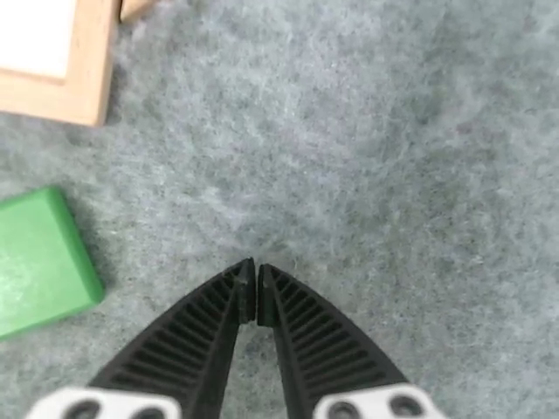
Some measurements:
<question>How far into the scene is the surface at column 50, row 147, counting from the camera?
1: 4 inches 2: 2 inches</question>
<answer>1: 4 inches</answer>
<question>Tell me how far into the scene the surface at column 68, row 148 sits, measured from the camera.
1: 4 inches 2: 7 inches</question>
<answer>1: 4 inches</answer>
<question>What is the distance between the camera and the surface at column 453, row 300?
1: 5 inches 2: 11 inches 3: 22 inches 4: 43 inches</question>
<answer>1: 5 inches</answer>
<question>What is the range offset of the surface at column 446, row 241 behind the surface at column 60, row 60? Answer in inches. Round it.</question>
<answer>1 inch</answer>
